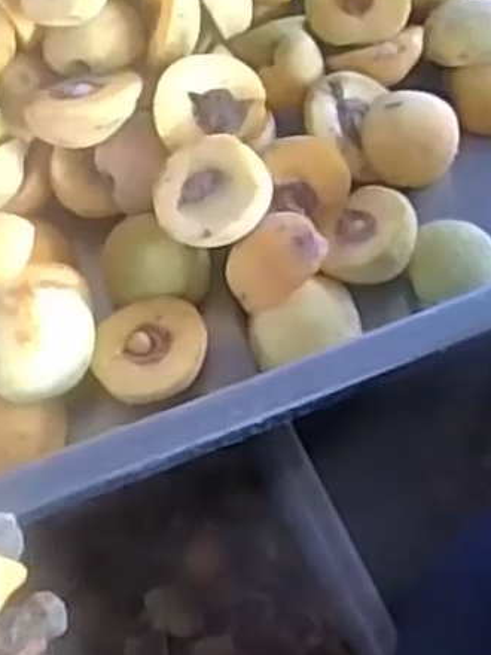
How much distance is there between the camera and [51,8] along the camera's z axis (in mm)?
490

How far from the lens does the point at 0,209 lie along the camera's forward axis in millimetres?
529

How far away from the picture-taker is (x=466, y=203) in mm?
570

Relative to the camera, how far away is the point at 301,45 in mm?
559

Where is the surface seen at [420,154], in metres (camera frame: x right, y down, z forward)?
(0.100, -0.099, 0.546)

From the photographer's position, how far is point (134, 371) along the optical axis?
0.488 m

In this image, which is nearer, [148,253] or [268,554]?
[148,253]

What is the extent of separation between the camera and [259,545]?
2.391 feet

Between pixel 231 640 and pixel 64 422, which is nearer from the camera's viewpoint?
pixel 64 422

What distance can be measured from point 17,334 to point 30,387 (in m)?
0.028

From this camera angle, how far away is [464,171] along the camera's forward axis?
579mm

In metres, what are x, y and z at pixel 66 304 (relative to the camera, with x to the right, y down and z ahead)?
(-0.089, -0.012, 0.478)

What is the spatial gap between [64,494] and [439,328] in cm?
19.0

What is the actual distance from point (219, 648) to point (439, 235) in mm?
327

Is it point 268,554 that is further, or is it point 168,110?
point 268,554

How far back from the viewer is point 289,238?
1.631ft

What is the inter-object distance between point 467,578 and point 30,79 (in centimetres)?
34.1

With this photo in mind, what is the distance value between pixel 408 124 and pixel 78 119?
0.614 feet

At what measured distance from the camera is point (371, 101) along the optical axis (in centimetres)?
54.8

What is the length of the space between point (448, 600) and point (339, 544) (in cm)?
17.8

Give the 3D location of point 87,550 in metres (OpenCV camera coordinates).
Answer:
(-0.117, 0.161, 0.735)
